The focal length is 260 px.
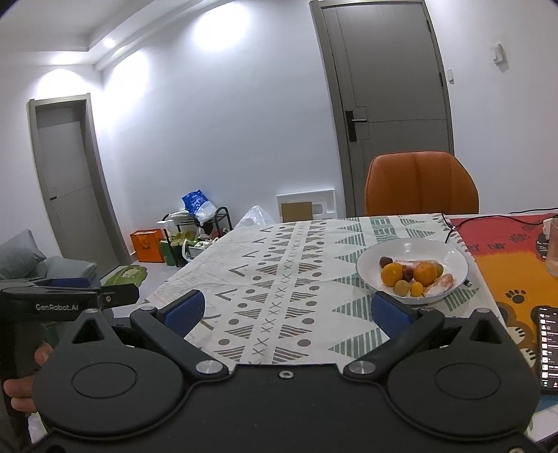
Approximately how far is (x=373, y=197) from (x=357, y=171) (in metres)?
1.025

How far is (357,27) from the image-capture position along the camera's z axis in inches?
56.26

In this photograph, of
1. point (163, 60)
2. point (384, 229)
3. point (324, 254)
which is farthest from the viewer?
point (163, 60)

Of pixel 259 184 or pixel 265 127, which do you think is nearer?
pixel 265 127

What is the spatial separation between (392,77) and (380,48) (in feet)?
0.786

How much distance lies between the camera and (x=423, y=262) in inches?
15.91

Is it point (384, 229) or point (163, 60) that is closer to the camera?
point (384, 229)

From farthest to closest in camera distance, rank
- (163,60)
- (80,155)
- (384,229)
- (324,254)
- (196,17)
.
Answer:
1. (80,155)
2. (163,60)
3. (196,17)
4. (384,229)
5. (324,254)

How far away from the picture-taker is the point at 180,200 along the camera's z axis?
7.684 feet

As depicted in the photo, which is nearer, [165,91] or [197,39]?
[197,39]

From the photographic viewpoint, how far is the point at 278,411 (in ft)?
0.141

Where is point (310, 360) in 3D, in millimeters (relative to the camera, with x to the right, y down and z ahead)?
(31, 172, 311)

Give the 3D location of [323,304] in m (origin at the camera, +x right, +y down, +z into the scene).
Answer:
(0.061, 0.125, 0.421)

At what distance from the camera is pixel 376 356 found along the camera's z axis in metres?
0.060

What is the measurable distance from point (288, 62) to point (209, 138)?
914mm

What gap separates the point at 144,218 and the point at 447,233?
2802 mm

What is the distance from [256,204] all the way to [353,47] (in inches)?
58.19

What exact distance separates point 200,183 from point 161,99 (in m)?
0.919

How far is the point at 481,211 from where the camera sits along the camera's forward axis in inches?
49.21

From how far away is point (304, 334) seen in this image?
0.362 meters

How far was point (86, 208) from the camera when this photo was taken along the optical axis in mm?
2199

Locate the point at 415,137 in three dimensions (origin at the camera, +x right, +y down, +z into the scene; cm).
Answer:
(93.6, -67.6, 164.2)

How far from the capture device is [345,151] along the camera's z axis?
1.821 metres
